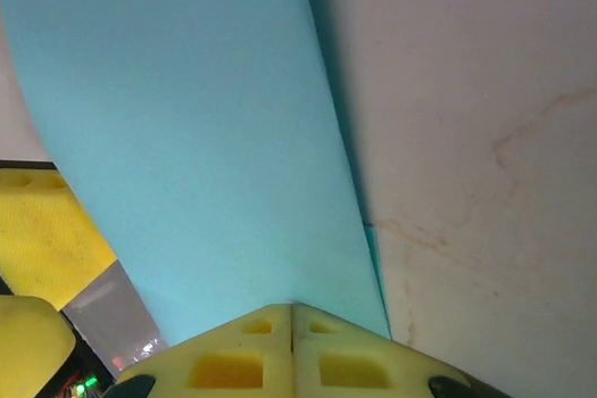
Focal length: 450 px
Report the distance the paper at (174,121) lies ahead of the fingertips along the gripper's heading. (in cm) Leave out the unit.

1.5

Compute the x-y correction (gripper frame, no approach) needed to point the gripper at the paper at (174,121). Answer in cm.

2.4 left / 4.0 up

